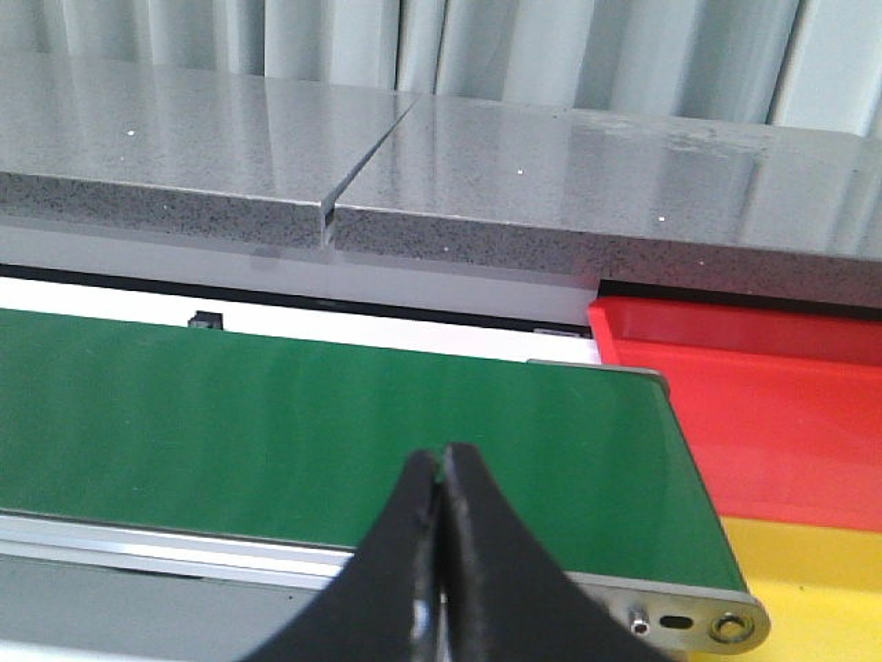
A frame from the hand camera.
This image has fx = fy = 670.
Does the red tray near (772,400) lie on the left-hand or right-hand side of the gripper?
right
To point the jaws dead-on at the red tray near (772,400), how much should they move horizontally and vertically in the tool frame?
0.236 meters to the right, then 0.154 meters down
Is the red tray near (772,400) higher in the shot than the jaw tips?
yes
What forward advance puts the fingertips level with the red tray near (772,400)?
approximately 0.328 meters
